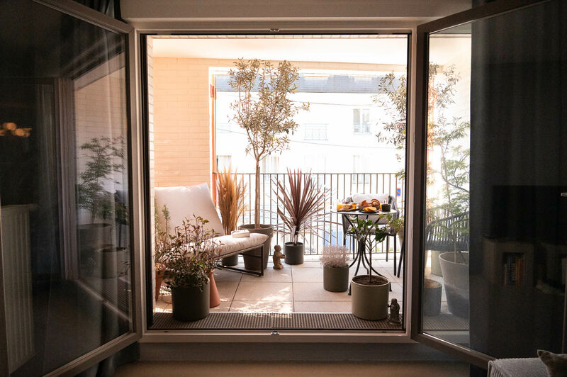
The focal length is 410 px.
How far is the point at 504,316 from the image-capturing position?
2293mm

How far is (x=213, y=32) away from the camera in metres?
2.73

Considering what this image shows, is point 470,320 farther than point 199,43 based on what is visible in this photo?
No

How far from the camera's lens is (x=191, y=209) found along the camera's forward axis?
444 centimetres

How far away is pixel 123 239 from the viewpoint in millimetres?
2660

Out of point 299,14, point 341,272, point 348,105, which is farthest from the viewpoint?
point 348,105

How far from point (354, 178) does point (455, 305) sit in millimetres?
5003

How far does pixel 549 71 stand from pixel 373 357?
207cm

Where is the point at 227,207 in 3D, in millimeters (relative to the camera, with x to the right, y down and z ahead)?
(-706, 235, 5117)

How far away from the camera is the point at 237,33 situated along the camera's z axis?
108 inches

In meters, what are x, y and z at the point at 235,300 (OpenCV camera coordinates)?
(-0.44, 1.02, 3.71)

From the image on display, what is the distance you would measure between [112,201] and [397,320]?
2.11 m

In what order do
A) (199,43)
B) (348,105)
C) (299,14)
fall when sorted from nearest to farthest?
1. (299,14)
2. (199,43)
3. (348,105)

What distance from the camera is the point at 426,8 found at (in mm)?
2564

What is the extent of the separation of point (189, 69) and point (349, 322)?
4.12m

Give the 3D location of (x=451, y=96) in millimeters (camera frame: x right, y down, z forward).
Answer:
(1023, -565, 2492)

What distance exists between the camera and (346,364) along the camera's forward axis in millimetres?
2805

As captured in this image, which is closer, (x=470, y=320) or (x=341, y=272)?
(x=470, y=320)

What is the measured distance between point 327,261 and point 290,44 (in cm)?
267

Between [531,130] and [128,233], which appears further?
[128,233]

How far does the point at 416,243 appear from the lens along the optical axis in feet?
8.70

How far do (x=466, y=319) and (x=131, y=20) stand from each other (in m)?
2.82

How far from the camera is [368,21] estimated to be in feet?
8.75
